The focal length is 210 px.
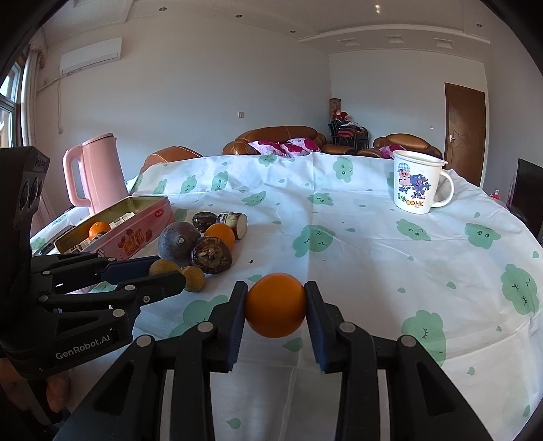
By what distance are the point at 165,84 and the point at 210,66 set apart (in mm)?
713

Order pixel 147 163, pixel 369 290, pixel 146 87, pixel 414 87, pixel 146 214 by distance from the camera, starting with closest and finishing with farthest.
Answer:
pixel 369 290, pixel 146 214, pixel 147 163, pixel 146 87, pixel 414 87

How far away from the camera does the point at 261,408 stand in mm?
89

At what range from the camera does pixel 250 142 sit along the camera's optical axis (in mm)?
2683

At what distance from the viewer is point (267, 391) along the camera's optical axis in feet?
0.33

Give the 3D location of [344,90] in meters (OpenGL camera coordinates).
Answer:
(1.588, 3.228, -3.687)

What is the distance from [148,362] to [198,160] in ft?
1.84

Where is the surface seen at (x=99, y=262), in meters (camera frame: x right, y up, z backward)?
(-0.140, -0.023, -0.122)

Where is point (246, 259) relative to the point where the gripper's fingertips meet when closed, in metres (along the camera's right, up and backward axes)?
(-0.031, 0.008, -0.096)

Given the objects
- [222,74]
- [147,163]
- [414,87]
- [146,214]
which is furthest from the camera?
[414,87]

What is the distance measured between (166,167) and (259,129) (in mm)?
2749

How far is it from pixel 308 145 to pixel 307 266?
127.21 inches

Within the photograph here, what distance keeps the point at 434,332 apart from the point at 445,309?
0.102 ft

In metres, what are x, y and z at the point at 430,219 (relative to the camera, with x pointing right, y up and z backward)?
(0.260, 0.023, -0.275)

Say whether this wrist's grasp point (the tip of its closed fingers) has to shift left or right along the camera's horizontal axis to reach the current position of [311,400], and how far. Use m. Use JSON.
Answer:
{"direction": "right", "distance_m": 0.021}

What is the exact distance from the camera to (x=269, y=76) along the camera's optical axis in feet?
9.19

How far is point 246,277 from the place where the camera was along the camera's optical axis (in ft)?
0.65

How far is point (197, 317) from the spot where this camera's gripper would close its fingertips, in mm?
78

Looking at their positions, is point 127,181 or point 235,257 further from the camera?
point 127,181

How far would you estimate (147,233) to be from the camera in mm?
269

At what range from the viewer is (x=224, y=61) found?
2.19m

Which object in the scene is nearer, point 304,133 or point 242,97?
point 242,97

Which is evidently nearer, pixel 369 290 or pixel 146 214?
pixel 369 290

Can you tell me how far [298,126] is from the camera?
11.003 ft

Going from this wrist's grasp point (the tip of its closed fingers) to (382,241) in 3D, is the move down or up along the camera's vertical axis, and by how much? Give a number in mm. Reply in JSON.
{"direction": "up", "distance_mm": 27}

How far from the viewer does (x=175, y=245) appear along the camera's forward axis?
19.2cm

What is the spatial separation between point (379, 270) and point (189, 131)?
280.7 cm
